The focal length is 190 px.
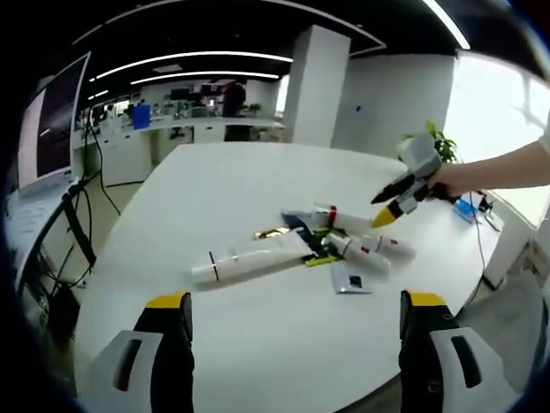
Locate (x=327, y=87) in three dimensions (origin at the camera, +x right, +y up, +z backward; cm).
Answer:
(76.1, 183.4, -237.7)

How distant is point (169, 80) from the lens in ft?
12.949

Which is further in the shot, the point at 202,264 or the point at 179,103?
the point at 179,103

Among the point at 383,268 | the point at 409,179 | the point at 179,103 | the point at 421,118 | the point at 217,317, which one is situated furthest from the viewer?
the point at 179,103

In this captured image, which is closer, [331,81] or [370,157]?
[370,157]

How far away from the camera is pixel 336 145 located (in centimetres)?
348.1

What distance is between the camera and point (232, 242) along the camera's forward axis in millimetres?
312

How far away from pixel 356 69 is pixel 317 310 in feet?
12.986

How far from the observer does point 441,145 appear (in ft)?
2.240

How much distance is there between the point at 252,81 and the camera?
477.9cm

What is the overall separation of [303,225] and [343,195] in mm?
230

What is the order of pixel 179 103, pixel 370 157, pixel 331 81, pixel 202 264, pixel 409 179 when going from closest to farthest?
pixel 202 264 < pixel 409 179 < pixel 370 157 < pixel 331 81 < pixel 179 103

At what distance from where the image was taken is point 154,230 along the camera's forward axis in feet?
1.019

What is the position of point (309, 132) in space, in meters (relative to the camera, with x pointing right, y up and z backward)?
(0.531, 1.173, -2.749)

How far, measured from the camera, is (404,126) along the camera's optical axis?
6.662 feet

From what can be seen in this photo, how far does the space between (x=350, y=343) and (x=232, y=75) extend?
617.6cm

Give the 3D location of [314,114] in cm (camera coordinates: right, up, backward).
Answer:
(57.9, 142.5, -259.7)

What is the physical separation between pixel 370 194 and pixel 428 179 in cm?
33.0

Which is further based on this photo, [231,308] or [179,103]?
[179,103]

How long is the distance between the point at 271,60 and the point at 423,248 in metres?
5.882

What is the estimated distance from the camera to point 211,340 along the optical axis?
162mm

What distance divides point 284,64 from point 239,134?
3272 mm

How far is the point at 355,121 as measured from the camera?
289.9 cm
